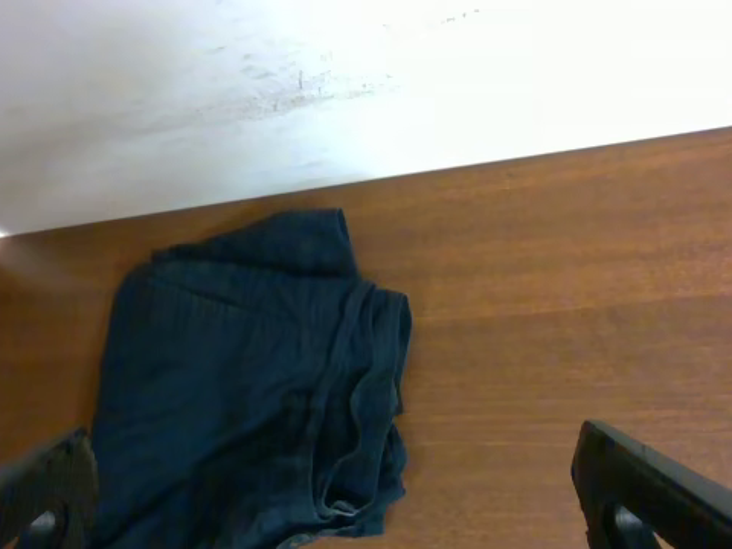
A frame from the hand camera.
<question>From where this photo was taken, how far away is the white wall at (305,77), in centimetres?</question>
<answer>It's about 35.6 cm away.</answer>
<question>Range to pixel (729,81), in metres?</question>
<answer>Looks like 0.392 m.</answer>
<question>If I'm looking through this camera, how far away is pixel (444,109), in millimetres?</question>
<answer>Maybe 398 mm.</answer>
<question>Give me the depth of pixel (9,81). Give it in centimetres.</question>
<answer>Depth: 33.9 cm.</answer>
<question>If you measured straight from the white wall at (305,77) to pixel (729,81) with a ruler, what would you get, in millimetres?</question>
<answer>roughly 325 mm</answer>
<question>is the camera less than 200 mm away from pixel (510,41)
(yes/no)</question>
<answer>no</answer>
